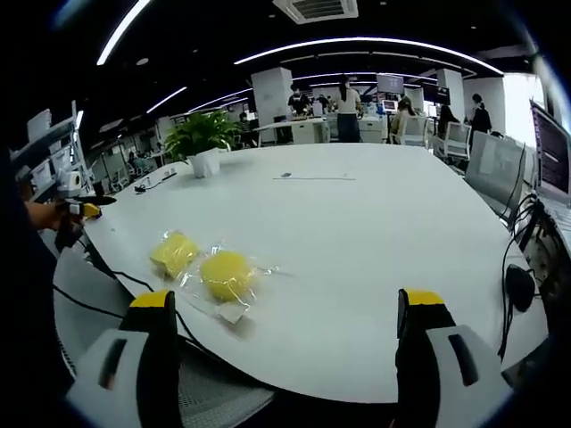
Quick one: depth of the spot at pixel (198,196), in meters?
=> 0.650 meters
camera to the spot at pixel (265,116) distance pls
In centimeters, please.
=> 545.4 centimeters
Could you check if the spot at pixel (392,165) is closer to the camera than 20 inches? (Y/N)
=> N
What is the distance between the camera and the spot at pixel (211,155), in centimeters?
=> 82.6 centimeters
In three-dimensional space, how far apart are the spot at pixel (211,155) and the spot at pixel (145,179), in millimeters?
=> 966 millimeters
